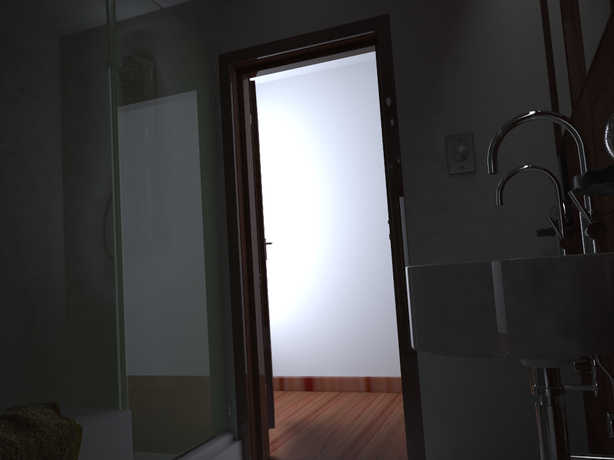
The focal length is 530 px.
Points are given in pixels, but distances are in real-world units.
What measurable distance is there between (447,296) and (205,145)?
1.82m

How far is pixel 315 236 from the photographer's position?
4104 mm

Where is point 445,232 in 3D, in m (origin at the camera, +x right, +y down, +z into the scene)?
(0.58, 0.01, 2.21)

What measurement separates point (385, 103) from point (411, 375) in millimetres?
1169

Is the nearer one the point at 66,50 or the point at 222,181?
the point at 66,50

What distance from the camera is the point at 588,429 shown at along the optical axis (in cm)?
192

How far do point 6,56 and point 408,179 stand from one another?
1723 millimetres

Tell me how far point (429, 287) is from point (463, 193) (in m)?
1.30

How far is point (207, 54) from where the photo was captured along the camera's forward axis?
8.64ft

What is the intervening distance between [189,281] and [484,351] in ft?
5.32

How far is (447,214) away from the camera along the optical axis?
2.21 m

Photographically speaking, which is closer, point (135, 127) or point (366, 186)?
point (135, 127)

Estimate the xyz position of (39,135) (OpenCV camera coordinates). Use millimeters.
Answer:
(-1033, -367, 2052)

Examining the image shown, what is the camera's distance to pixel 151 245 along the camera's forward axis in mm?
2086

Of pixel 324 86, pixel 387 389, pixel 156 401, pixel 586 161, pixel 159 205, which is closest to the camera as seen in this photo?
pixel 586 161

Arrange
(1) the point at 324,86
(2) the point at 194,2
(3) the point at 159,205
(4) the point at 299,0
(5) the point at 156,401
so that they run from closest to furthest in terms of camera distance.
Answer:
(5) the point at 156,401, (3) the point at 159,205, (4) the point at 299,0, (2) the point at 194,2, (1) the point at 324,86

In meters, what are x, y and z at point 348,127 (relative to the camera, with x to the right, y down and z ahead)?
(0.32, -0.79, 4.06)

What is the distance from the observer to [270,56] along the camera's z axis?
2577mm

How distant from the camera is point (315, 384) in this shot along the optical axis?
4005 millimetres

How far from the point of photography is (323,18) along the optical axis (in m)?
2.47

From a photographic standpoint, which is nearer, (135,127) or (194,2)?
(135,127)

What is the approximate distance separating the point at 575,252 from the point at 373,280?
7.21 ft

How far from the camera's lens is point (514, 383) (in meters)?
2.08
